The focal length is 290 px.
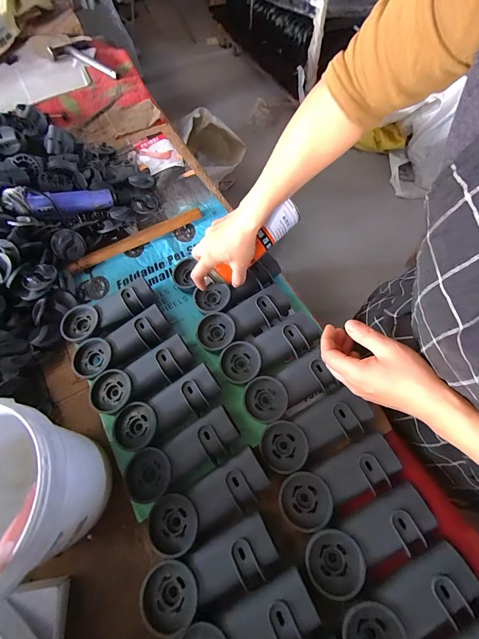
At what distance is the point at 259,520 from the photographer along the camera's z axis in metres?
0.35

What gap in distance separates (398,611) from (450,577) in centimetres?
6.8

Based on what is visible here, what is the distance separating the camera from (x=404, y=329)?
14.07 inches

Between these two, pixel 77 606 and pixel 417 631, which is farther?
pixel 77 606

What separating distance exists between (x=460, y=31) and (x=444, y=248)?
0.463 feet

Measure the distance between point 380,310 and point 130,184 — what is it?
609 millimetres

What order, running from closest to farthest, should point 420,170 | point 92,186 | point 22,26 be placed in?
point 92,186
point 22,26
point 420,170

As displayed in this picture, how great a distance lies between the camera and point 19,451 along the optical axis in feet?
1.36

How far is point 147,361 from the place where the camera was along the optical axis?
451 mm

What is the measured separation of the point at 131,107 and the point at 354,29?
1.63 meters

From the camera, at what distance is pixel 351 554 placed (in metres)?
0.35

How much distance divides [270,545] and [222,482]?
88 millimetres

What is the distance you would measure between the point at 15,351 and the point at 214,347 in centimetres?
33.3

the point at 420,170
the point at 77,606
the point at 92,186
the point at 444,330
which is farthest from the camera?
the point at 420,170

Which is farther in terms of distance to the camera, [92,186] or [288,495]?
[92,186]

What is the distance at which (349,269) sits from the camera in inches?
61.61

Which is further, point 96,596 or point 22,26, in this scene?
point 22,26

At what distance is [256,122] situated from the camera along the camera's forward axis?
215.0cm

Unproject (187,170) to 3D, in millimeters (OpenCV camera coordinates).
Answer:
(-129, -368, 705)

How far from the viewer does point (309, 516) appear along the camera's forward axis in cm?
36.5

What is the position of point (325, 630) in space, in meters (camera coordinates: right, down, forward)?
(0.094, 0.339, 0.312)

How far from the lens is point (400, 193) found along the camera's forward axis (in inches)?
63.62

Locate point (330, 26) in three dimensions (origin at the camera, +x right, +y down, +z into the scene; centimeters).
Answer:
(49.7, -160.2, 156.6)
